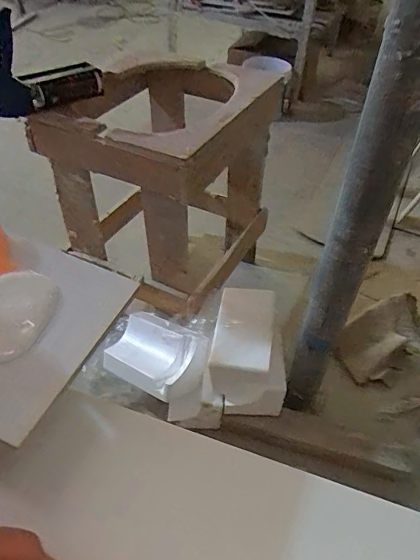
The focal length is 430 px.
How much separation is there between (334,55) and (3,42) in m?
2.10

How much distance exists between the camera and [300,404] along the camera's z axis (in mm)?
1129

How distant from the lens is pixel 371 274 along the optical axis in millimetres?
1626

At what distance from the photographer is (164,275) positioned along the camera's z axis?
111.8cm

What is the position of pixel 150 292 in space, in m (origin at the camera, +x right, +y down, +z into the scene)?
(-0.162, 0.033, 1.178)

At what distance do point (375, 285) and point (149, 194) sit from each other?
1006mm

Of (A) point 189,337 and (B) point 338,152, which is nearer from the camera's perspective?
(A) point 189,337

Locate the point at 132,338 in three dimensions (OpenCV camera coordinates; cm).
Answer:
(-20.4, 15.4, 114.0)

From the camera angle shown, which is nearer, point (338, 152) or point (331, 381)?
point (331, 381)

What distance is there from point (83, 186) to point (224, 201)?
1.768 feet

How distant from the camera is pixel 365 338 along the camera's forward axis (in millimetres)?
1290

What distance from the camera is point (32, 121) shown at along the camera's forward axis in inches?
37.42

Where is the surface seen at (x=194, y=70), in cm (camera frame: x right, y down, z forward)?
(-4.1, -57.5, 118.6)

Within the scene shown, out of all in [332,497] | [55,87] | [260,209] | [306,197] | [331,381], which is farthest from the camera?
[306,197]

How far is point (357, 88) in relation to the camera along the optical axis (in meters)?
2.46

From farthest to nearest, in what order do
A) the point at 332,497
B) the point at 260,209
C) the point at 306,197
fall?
the point at 306,197 > the point at 260,209 > the point at 332,497

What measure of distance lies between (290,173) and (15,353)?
1.82m

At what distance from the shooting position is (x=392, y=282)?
158.5cm

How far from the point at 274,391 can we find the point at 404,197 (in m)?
1.23

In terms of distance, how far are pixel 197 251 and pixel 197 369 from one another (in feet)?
2.40

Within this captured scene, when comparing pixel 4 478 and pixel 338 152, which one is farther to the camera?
pixel 338 152

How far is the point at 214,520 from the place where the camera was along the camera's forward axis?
35.3 cm

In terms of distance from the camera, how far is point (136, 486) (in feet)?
1.20
